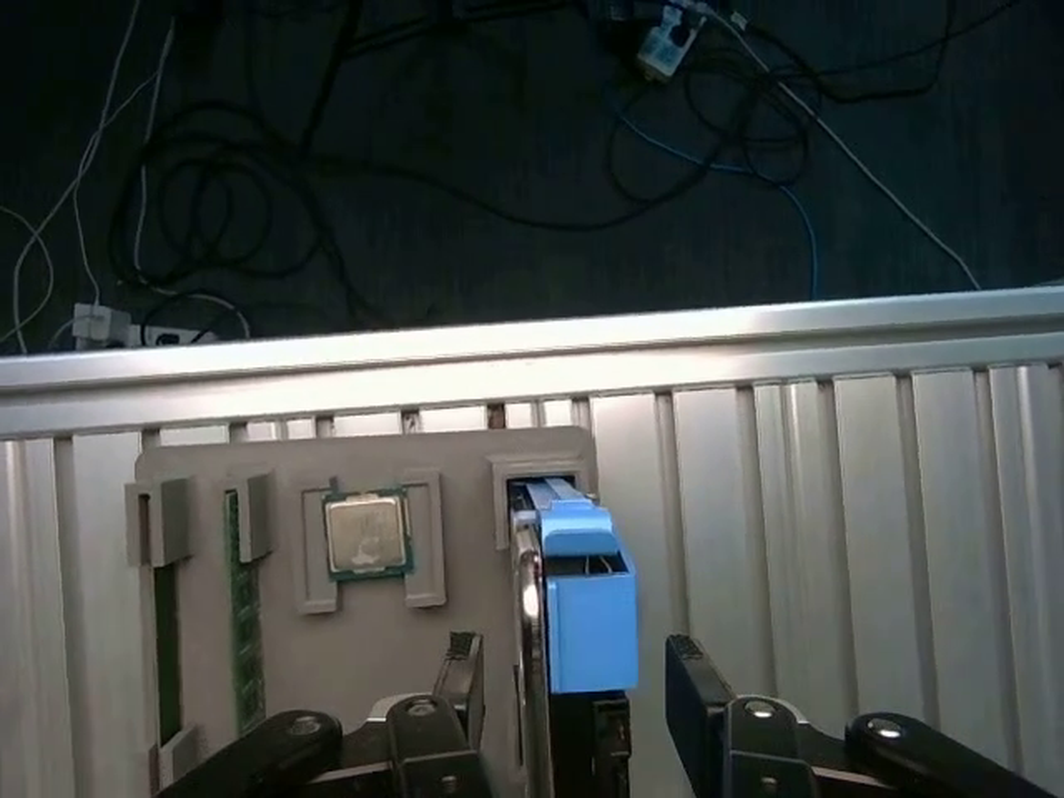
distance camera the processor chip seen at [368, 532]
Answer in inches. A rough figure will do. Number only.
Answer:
11
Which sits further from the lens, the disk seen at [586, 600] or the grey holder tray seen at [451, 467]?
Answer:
grey holder tray
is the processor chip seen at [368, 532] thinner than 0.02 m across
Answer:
Nope
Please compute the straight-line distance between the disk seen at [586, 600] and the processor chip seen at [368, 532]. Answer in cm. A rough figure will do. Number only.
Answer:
16
